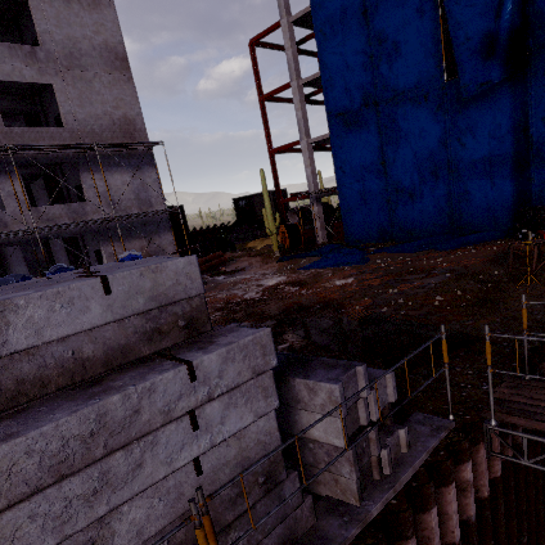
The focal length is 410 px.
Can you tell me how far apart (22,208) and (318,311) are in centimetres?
1829

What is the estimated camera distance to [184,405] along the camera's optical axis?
3.23 m

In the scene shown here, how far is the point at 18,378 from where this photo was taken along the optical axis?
3.08 m

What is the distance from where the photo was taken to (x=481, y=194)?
2092 centimetres

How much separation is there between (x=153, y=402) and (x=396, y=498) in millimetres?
3064

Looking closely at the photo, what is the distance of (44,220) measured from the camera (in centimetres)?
2389

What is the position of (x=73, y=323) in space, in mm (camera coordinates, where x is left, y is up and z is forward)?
(1511, -410, 3312)

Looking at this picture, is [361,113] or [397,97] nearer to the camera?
[397,97]

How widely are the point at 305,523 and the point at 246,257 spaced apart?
28.6 metres

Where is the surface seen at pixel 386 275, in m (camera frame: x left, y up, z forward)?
(-4.61, -0.18, 16.15)

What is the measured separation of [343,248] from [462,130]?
30.7 feet

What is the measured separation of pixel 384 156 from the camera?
81.1ft

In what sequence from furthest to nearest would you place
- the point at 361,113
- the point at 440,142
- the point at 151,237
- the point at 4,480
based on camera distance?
1. the point at 151,237
2. the point at 361,113
3. the point at 440,142
4. the point at 4,480

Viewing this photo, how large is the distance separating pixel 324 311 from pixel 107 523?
1041 cm

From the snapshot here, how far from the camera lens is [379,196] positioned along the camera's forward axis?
2557 cm

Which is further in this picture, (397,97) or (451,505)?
(397,97)

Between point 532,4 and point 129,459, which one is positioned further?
point 532,4

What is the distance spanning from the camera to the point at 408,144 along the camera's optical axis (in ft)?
76.9

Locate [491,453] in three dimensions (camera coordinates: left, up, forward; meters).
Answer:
(-3.08, -2.54, 5.30)

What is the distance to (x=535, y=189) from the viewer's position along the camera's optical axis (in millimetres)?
18996

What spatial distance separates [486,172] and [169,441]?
21.9m

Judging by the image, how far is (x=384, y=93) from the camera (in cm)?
2387

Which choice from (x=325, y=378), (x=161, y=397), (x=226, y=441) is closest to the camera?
(x=161, y=397)
